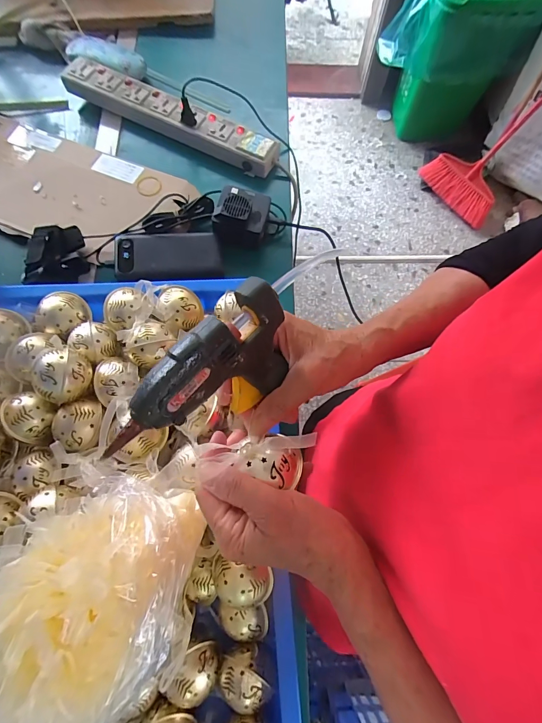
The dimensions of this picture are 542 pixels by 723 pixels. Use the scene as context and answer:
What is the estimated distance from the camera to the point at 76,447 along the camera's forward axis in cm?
34.5

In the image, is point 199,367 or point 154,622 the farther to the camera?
point 154,622

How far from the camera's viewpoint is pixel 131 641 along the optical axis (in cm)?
22.2

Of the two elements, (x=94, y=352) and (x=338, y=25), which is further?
(x=338, y=25)

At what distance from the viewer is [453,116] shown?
4.856ft

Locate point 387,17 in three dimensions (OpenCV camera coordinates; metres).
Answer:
(0.476, -1.408, 1.402)

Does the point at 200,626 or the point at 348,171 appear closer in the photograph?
the point at 200,626

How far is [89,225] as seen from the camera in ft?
1.765

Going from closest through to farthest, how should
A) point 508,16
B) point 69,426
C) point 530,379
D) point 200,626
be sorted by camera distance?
point 530,379 < point 69,426 < point 200,626 < point 508,16

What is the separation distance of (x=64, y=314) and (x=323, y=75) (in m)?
1.972

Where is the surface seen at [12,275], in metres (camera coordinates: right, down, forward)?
(-0.395, -0.132, 0.524)

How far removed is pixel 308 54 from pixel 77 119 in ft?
5.636

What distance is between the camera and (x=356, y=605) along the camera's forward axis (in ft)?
0.672

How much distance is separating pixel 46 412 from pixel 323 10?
8.348 ft

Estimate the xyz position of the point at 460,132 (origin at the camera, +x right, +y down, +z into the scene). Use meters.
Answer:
(0.841, -1.017, 1.526)

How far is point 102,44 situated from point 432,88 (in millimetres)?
1287

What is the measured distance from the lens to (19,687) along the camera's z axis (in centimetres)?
20.0

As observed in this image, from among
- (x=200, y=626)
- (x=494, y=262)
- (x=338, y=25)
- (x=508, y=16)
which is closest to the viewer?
(x=494, y=262)

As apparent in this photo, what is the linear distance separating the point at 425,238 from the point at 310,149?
0.674 m

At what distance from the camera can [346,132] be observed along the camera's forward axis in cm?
161.5

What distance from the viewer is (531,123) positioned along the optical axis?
1.235 metres

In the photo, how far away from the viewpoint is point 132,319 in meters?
0.390

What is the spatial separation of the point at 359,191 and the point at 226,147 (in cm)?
112.7
